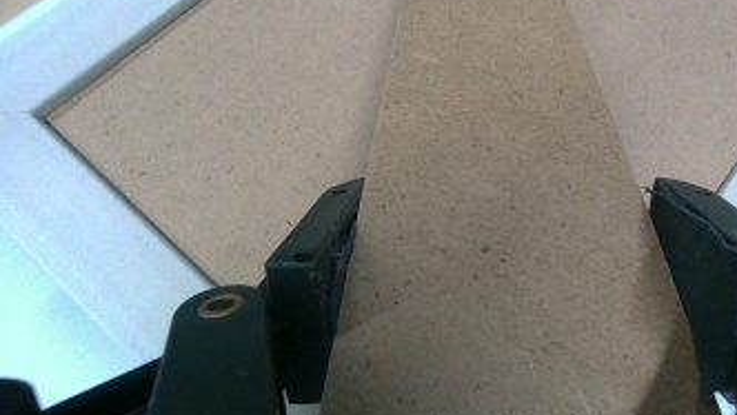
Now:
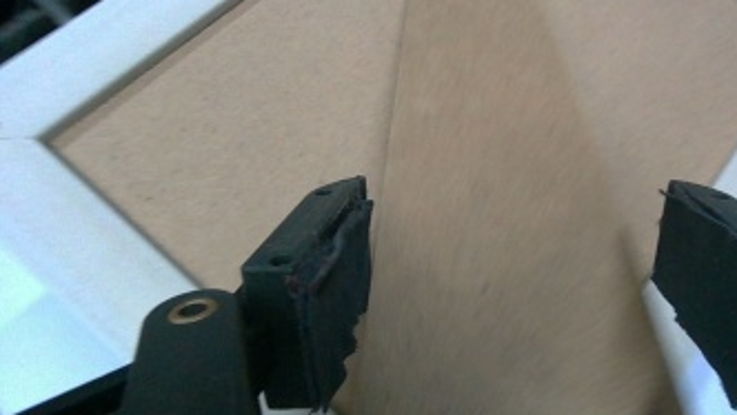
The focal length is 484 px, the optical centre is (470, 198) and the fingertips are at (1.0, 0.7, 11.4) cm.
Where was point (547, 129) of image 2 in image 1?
[556, 91]
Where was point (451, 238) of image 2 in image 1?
[450, 196]
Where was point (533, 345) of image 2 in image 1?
[540, 313]
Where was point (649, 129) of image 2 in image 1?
[674, 96]
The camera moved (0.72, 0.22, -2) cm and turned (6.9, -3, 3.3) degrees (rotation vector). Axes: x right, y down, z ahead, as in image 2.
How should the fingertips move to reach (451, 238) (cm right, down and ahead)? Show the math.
In image 1: (450, 196)
Lens distortion: small
Without the rotation = (450, 196) rotated by (-6.9, 3, -3.3) degrees = (477, 255)
Parallax in x = 477 - 451 = 26 px
Pixels from centre = 477 - 470 = 7 px
Depth = (focal length · move right - pixels from centre · move ahead) / parallax = (484 · 0.72 - 7 · (-2)) / 26 = (348.48 - (-14)) / 26 = 362.48 / 26 = 13.9 cm
Right of the camera = (x - centre x) · depth / focal length = (451 - 470) · 13.9 / 484 = -0.5 cm
Down from the camera = (y - centre y) · depth / focal length = (238 - 198) · 13.9 / 484 = 1.1 cm
From the fingertips = (right, down, depth) - fingertips = (-0.5, 1.1, 13.9) - (1.0, 0.7, 11.4) = (-1.5, 0.4, 2.5) cm
If I closed now, would that point be between the fingertips? no
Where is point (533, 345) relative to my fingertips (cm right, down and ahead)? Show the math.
In image 1: (540, 313)
Lens distortion: small
Without the rotation = (540, 313) rotated by (-6.9, 3, -3.3) degrees = (578, 373)
Parallax in x = 578 - 533 = 45 px
Pixels from centre = 578 - 470 = 108 px
Depth = (focal length · move right - pixels from centre · move ahead) / parallax = (484 · 0.72 - 108 · (-2)) / 45 = (348.48 - (-216)) / 45 = 564.48 / 45 = 12.5 cm
Right of the camera = (x - centre x) · depth / focal length = (533 - 470) · 12.5 / 484 = 1.6 cm
Down from the camera = (y - centre y) · depth / focal length = (345 - 198) · 12.5 / 484 = 3.8 cm
From the fingertips = (right, down, depth) - fingertips = (1.6, 3.8, 12.5) - (1.0, 0.7, 11.4) = (0.6, 3.1, 1.1) cm
If I closed now, would that point be between the fingertips? no
